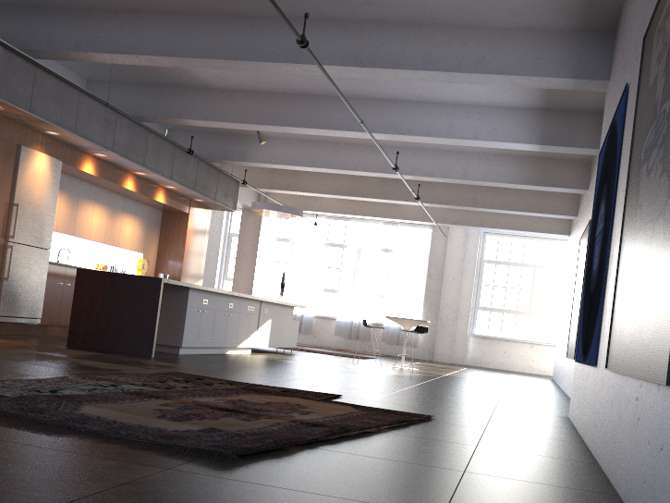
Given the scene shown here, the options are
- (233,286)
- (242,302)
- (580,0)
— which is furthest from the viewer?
(233,286)

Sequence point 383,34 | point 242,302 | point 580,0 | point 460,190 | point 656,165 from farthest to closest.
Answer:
point 460,190 > point 242,302 > point 383,34 > point 580,0 > point 656,165

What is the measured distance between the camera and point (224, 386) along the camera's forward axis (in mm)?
6855

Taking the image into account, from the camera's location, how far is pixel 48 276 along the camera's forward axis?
453 inches

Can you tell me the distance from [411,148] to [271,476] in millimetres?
11890

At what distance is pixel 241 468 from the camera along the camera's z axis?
3.42 metres

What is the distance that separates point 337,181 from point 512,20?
31.9 feet

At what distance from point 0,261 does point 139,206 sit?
4754mm

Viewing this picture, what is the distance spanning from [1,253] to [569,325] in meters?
9.56

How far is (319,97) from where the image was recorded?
39.9ft

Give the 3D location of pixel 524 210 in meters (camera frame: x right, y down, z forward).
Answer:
(3.94, -0.85, 17.03)

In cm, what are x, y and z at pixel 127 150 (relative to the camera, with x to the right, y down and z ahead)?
(-308, -150, 1238)

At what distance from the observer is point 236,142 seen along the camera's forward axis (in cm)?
1555

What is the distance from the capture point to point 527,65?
8.64 m

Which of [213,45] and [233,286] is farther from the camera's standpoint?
[233,286]

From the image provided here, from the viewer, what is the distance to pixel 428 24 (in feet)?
29.3

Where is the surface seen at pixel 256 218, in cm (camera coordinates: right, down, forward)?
(-203, -84, 2128)

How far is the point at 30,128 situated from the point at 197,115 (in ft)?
8.50

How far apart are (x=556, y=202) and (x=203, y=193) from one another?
7193 mm

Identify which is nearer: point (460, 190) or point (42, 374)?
point (42, 374)

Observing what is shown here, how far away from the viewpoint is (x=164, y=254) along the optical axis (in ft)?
52.2

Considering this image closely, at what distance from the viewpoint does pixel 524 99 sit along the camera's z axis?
1109 centimetres

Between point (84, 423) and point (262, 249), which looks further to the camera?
point (262, 249)
